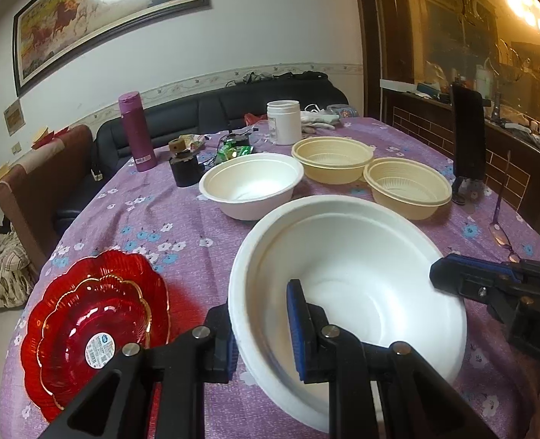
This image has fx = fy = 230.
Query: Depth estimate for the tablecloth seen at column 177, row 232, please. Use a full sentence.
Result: The camera sees the tablecloth seen at column 177, row 232 at a depth of 0.329 m.
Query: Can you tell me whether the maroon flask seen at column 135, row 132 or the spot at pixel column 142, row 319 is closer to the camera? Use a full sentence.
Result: Between the maroon flask seen at column 135, row 132 and the spot at pixel column 142, row 319, the lens is nearest to the spot at pixel column 142, row 319.
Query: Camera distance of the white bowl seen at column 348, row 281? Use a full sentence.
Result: The estimated depth of the white bowl seen at column 348, row 281 from the camera is 0.146 m.
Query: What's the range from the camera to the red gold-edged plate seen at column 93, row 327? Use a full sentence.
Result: Looking through the camera, the red gold-edged plate seen at column 93, row 327 is about 0.186 m away.
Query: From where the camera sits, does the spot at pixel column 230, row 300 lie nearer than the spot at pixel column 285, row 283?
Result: Yes
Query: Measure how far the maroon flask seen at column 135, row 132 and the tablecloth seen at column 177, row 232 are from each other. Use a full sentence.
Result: The distance separating the maroon flask seen at column 135, row 132 and the tablecloth seen at column 177, row 232 is roughly 0.378 m.
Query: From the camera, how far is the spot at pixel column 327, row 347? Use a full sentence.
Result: The spot at pixel column 327, row 347 has a depth from the camera of 0.072 m.
